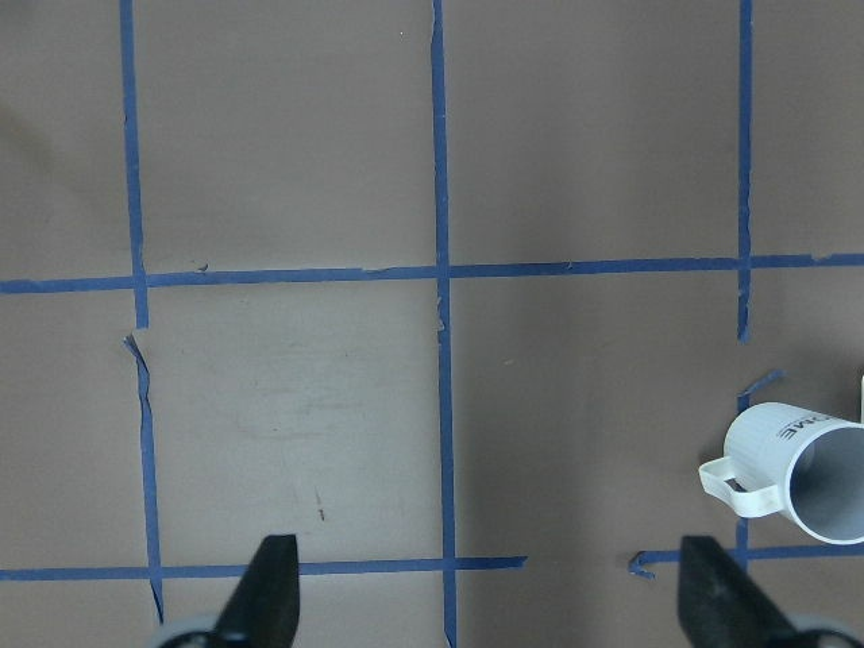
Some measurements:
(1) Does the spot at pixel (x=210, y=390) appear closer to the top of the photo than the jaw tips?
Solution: Yes.
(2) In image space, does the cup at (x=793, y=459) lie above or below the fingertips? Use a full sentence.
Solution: In the 2D image, the cup at (x=793, y=459) is above the fingertips.
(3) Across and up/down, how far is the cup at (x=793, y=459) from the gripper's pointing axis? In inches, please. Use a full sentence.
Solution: The gripper should go 8.8 inches to the right and 2.3 inches down.
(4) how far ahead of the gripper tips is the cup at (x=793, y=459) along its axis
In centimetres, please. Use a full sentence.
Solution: For the fingertips to be even with the cup at (x=793, y=459), the arm must advance 25.0 centimetres.
